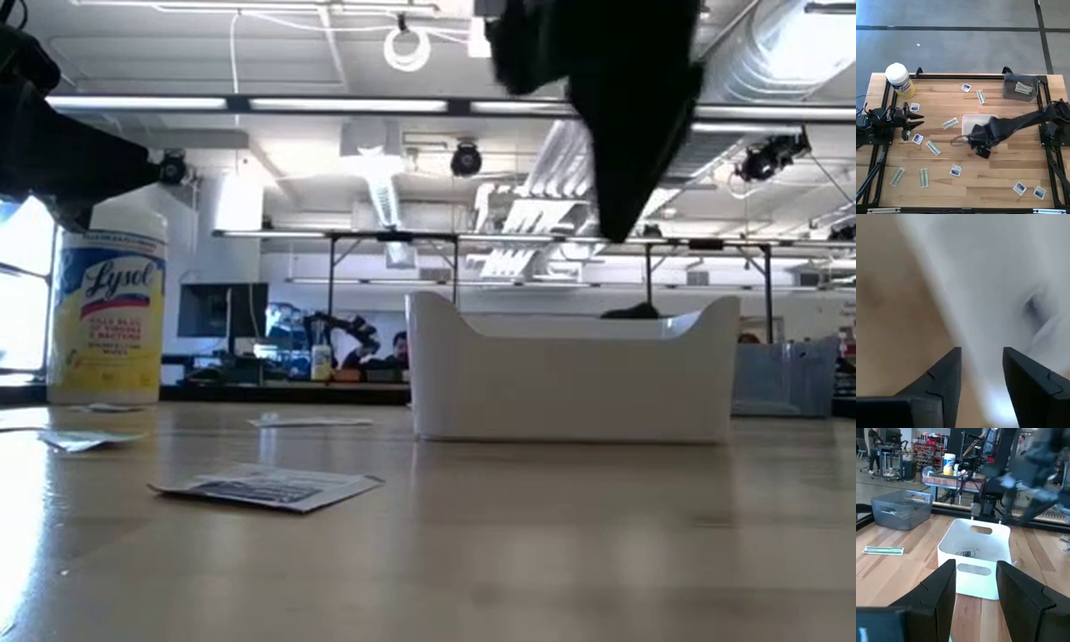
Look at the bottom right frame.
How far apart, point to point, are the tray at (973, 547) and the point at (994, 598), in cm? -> 18.6 cm
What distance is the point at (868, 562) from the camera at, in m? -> 0.411 m
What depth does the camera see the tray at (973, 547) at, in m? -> 0.506 m
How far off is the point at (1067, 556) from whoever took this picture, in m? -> 0.546 m
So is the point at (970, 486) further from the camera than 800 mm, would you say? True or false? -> True
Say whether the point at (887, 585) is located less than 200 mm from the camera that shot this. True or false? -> False
